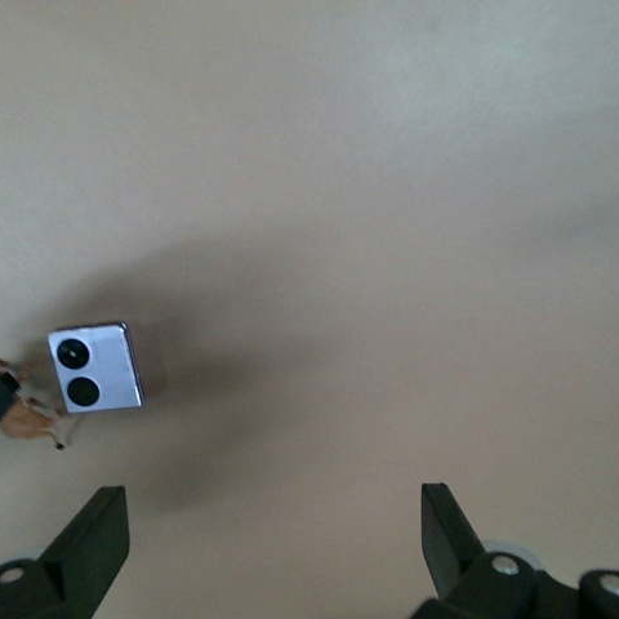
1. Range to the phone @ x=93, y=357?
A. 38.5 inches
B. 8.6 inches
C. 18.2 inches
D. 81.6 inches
C
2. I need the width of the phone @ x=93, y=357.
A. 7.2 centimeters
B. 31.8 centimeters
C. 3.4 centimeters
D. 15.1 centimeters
A
